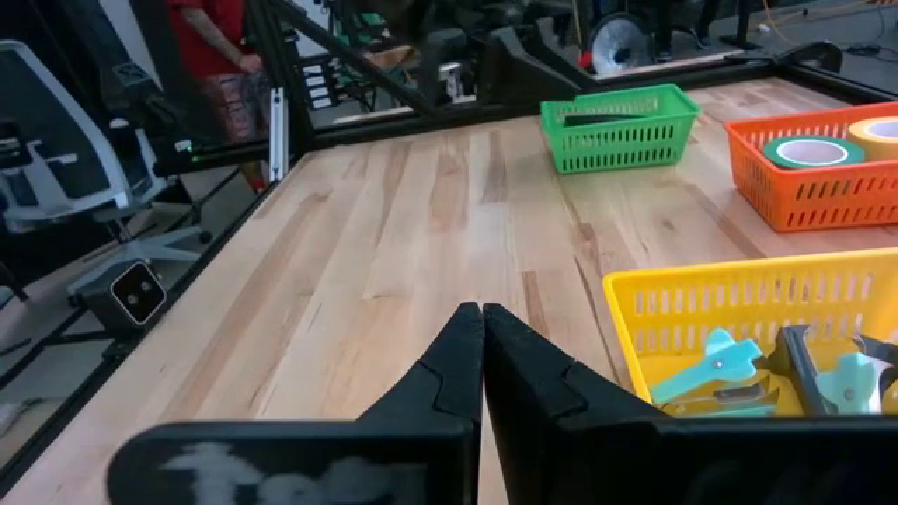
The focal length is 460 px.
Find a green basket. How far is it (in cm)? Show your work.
Location: (632, 142)
Edge pixels: (550, 139), (693, 120)
Apparent size = √((693 − 550)² + (139 − 120)²) = 144 px
True size ≈ 13.7 cm
Distance = focal length × true size ÷ apparent size = 460 × 13.7 ÷ 144 = 43.8 cm
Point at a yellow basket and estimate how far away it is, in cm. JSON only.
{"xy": [831, 292], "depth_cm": 23.7}
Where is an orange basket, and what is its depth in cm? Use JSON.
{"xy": [836, 197], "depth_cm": 31.6}
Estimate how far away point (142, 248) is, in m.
2.265
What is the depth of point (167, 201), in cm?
262.8
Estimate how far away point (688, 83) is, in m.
0.674
